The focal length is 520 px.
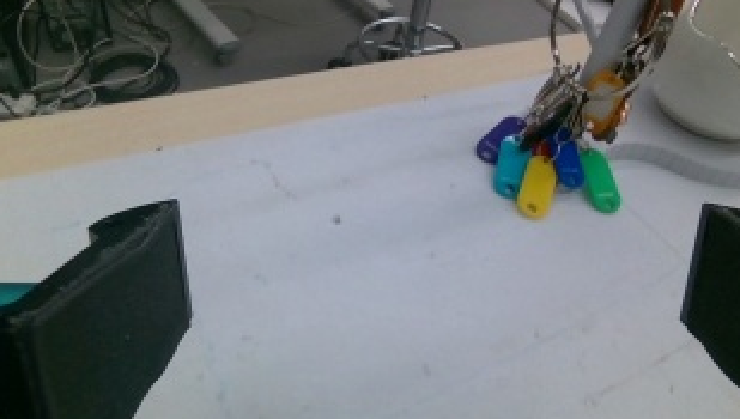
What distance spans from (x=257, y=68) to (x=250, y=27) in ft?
0.779

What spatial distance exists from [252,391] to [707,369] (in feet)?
0.767

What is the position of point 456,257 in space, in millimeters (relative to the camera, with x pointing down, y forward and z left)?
(28, 302, -50)

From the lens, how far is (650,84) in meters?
0.440

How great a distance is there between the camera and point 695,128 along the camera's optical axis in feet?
1.280

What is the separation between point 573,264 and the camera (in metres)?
0.310

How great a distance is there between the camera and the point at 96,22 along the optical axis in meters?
1.424

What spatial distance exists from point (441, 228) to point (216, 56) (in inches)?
53.33

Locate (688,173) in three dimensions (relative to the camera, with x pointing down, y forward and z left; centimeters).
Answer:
(-2.7, 38.0, -23.8)

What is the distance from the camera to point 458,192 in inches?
13.32

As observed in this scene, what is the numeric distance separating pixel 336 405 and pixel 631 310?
0.575ft

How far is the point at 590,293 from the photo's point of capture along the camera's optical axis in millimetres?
296

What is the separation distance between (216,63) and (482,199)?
1.343 metres

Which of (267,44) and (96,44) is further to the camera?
(267,44)

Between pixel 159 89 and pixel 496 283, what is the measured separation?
1.301m

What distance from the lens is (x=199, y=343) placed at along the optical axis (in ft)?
0.807

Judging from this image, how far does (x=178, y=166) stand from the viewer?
32.1 cm

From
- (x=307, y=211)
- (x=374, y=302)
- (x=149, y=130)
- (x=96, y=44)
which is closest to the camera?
(x=374, y=302)

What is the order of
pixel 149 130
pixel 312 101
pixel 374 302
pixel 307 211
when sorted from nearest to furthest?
pixel 374 302, pixel 307 211, pixel 149 130, pixel 312 101

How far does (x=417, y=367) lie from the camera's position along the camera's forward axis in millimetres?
252

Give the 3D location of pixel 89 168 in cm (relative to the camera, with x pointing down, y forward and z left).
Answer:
(-2.4, 30.9, 16.5)

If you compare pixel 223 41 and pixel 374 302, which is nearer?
pixel 374 302

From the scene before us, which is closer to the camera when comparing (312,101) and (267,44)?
(312,101)
